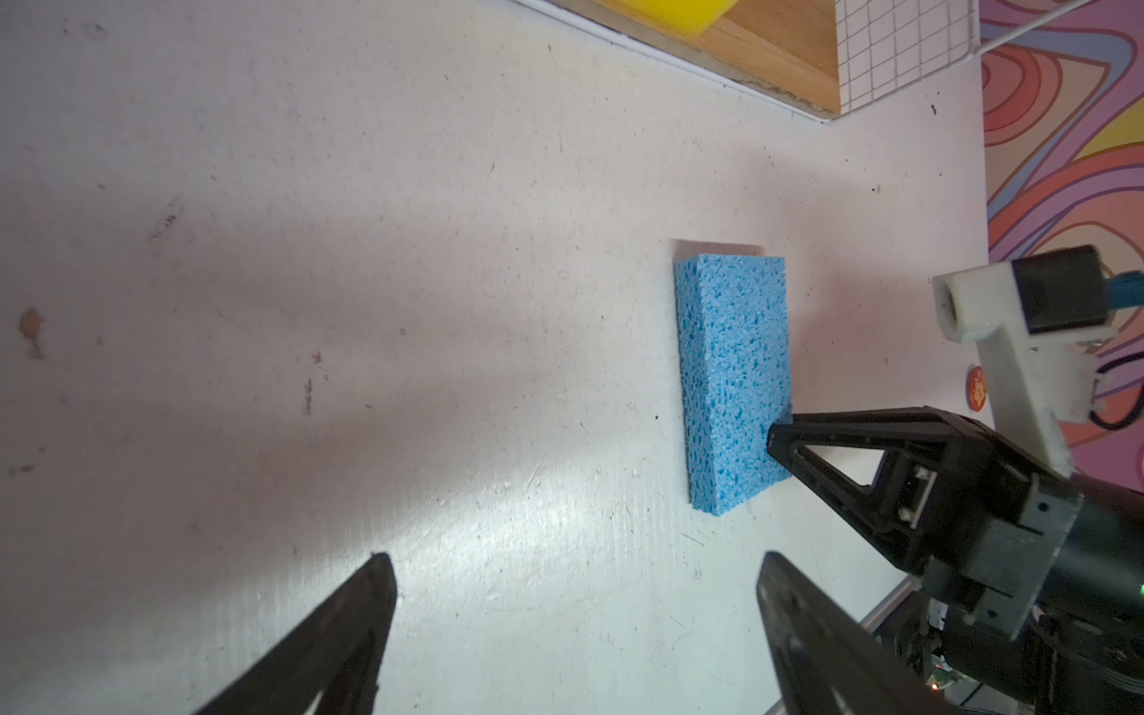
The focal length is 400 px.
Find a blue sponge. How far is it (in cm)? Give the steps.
Location: (729, 289)
Endpoints: (728, 255), (743, 501)
Span in pixels = √((743 − 728)² + (501 − 255)²) = 246 px
Real span ≈ 12.0 cm
Distance = focal length × real span / span in pixels = 400 × 12.0 / 246 = 19.5 cm
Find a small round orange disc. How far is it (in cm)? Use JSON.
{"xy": [971, 393], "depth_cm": 45.4}
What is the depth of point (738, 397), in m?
0.209
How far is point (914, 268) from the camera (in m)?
0.376
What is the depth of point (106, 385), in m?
0.100
